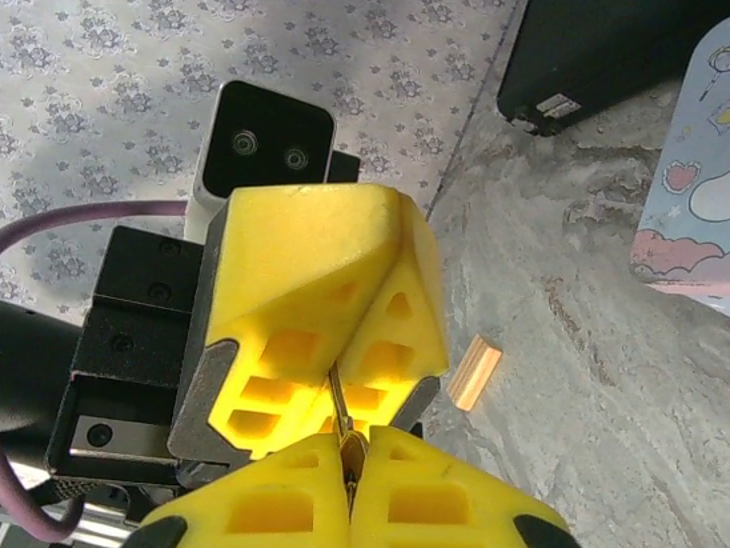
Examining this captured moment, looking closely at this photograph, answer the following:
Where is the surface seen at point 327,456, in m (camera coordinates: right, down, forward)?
(-0.006, 0.028, 0.081)

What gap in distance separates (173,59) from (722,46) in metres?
0.603

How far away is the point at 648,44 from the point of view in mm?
329

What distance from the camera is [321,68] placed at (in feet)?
2.257

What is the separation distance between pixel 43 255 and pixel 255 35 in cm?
39.3

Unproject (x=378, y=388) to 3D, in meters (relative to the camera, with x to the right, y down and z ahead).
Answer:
(0.003, 0.023, 0.105)

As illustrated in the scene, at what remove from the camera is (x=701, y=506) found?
251 millimetres

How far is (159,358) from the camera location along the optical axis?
0.436ft

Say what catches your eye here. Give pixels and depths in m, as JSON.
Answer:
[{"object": "padlock", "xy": [351, 450], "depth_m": 0.084}, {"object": "thin metal stem", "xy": [337, 395], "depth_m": 0.098}]

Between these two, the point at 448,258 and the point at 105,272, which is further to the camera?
the point at 448,258

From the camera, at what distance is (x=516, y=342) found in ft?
1.417

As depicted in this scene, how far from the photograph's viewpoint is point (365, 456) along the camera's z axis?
0.081 metres

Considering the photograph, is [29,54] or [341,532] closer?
[341,532]

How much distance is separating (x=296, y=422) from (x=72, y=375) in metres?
0.060

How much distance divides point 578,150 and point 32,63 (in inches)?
24.93

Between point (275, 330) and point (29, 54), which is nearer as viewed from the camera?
point (275, 330)

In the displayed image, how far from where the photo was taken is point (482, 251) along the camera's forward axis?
1.772ft

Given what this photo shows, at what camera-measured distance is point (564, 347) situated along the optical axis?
375 mm
